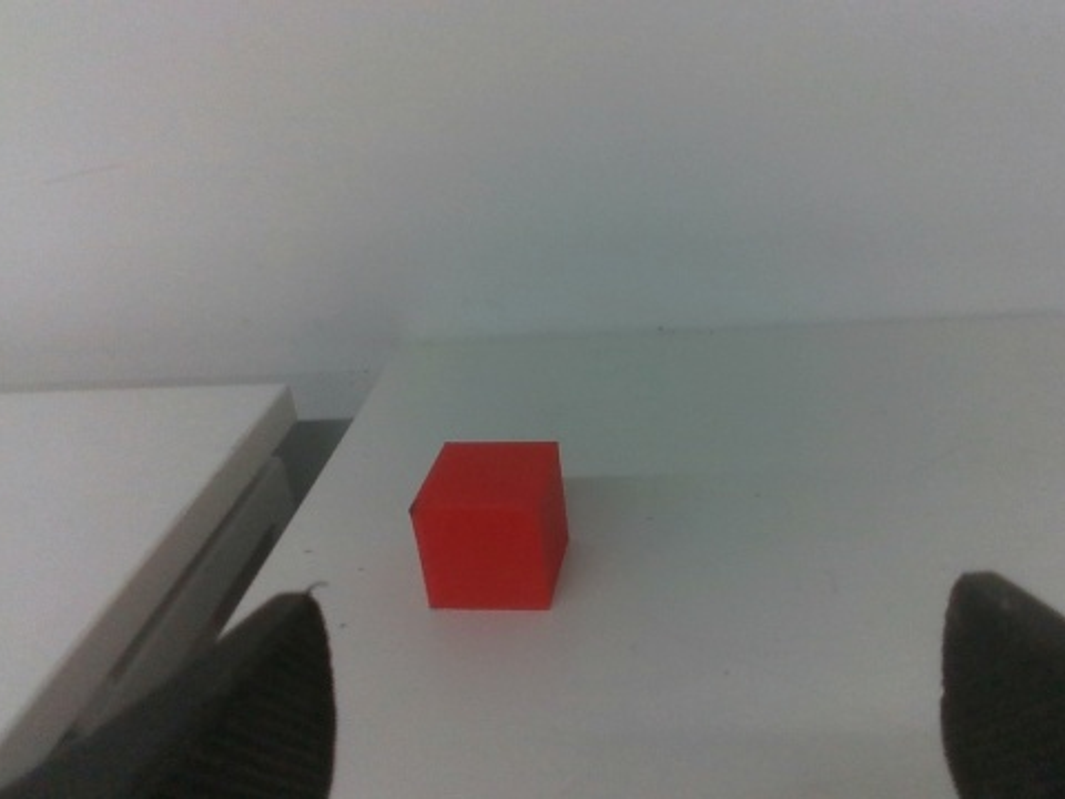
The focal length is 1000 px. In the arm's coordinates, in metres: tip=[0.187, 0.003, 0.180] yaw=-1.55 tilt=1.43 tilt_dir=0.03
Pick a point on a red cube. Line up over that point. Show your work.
Red cube: at (487, 509)
Spot straight below the gripper: below the image
Error right in the image: about -0.055 m
Error up in the image: about 0.233 m
Image right, in the arm's axes = (cos(yaw), sin(yaw)) = (cos(-1.55), sin(-1.55)) = (0.021, -1.000)
Image up, in the arm's axes = (-sin(yaw), cos(yaw)) = (1.000, 0.021)
Move = error right * image right + error up * image up = -0.055 * (0.021, -1.000) + 0.233 * (1.000, 0.021) = (0.232, 0.060) m
Goal = tip + move = (0.187, 0.003) + (0.232, 0.060) = (0.419, 0.063) m
Length of the move = sqrt(0.232^2 + 0.060^2) = 0.240 m
Lined up before moving (within 0.02 m)? 0.240 >= 0.02, so no
